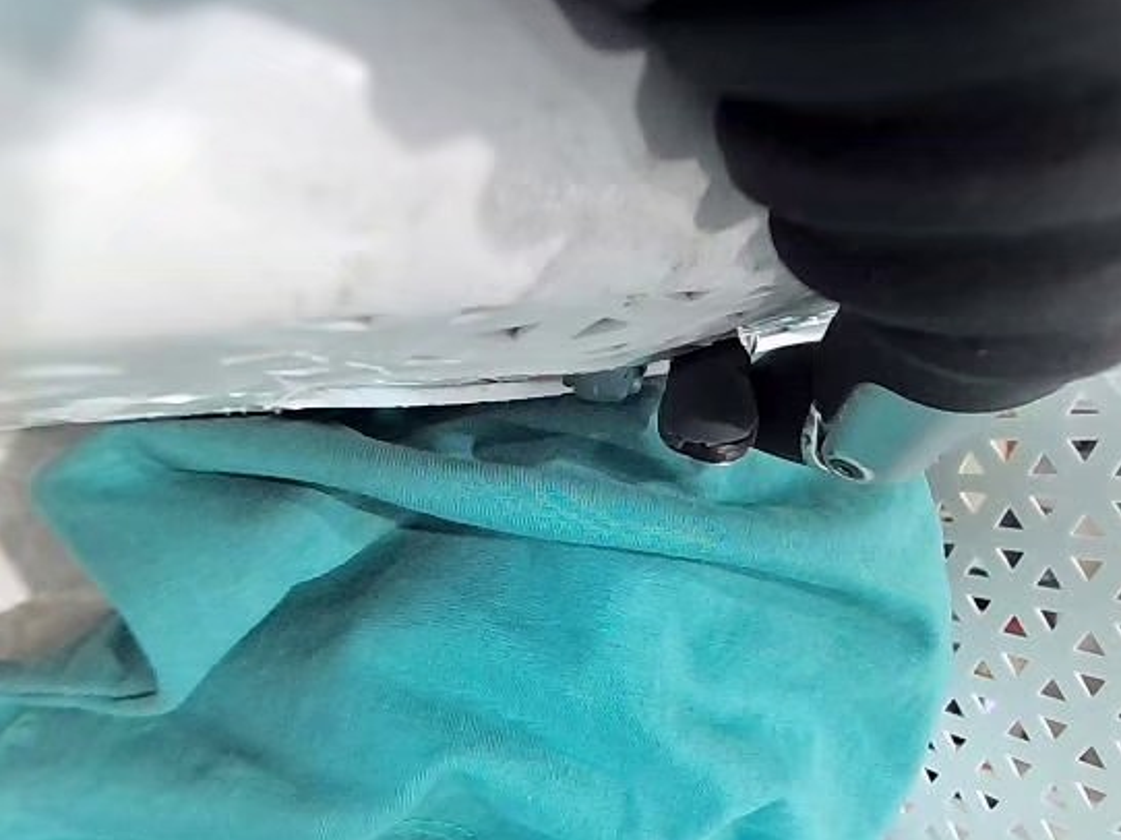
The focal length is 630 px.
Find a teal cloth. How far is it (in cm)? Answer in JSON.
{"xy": [441, 661], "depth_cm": 10.5}
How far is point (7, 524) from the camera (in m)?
0.10
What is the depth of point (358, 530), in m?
0.11
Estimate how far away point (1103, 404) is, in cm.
14.5
